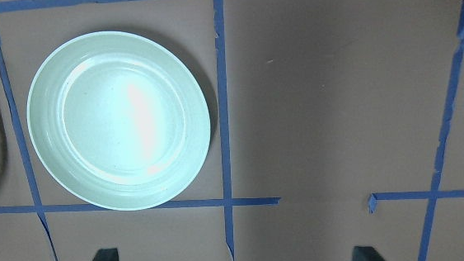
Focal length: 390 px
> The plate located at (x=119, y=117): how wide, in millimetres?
Approx. 194 millimetres.
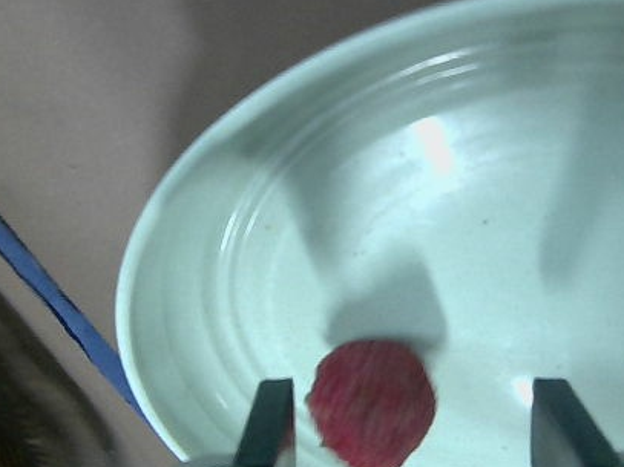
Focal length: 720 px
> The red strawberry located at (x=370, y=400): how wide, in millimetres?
Approx. 32 millimetres.
